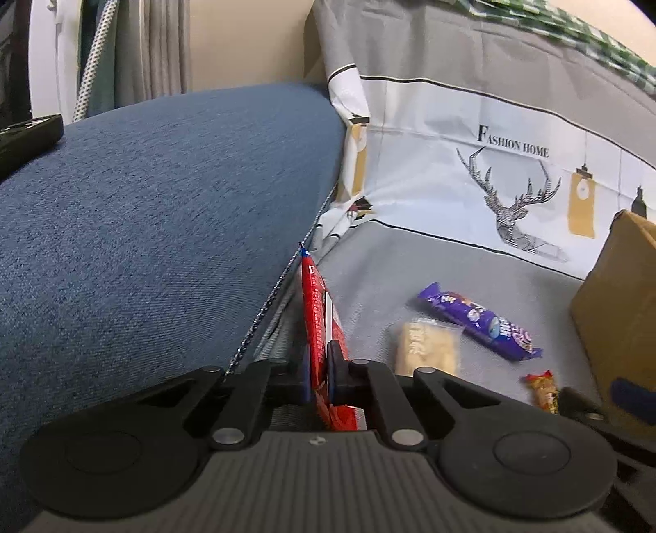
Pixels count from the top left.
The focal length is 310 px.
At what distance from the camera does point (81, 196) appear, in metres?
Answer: Close to 0.079 m.
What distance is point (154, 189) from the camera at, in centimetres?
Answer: Looks like 10.5 cm.
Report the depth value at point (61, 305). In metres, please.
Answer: The depth is 0.062 m.
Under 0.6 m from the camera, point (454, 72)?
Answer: yes
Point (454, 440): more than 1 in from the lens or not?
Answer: yes
